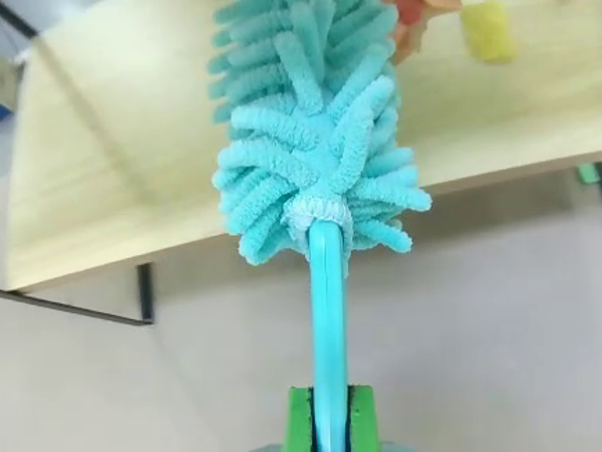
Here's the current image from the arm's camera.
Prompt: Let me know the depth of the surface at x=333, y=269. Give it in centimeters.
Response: 13.6 cm.

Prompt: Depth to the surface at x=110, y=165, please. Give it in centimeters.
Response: 27.0 cm.

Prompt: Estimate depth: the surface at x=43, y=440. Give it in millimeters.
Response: 415 mm.

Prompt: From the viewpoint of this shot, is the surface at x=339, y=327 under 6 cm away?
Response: No.

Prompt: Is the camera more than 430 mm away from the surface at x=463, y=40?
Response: No.

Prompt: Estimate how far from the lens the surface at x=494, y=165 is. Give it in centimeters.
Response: 21.2 cm.

